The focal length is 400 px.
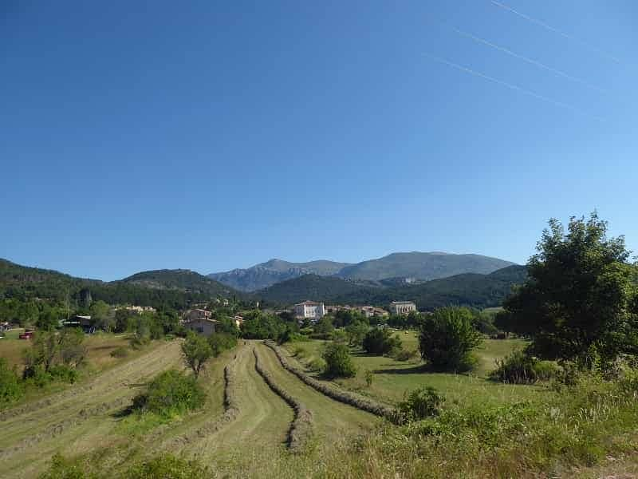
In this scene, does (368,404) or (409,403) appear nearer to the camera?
(409,403)

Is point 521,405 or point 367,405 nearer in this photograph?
point 521,405

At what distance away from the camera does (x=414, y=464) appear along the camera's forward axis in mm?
4352

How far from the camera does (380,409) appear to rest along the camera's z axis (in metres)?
24.9

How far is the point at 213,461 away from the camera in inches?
313

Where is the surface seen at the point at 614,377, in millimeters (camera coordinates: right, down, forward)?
(5070, 2360, 6793)

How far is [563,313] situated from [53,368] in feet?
162

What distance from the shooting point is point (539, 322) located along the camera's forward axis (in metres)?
15.4

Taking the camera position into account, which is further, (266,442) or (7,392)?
(7,392)

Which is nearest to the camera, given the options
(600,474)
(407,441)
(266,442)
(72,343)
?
(600,474)

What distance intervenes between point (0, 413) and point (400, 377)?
3441 cm

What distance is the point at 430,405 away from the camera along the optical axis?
10.4 meters

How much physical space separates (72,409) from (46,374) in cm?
1273

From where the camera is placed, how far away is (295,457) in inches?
233

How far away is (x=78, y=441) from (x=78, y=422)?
5.67m

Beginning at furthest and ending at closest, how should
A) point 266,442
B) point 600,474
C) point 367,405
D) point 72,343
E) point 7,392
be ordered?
point 72,343 > point 7,392 > point 367,405 > point 266,442 > point 600,474

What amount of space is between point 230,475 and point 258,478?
1.00 m

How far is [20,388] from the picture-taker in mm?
36750

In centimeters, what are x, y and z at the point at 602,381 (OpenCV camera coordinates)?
(437, 218, 611)

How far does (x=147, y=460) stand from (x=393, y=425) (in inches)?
172

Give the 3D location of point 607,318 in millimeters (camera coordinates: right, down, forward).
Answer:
(9745, 2655, 13383)

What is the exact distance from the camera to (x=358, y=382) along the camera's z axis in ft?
121

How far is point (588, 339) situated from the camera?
1362 cm
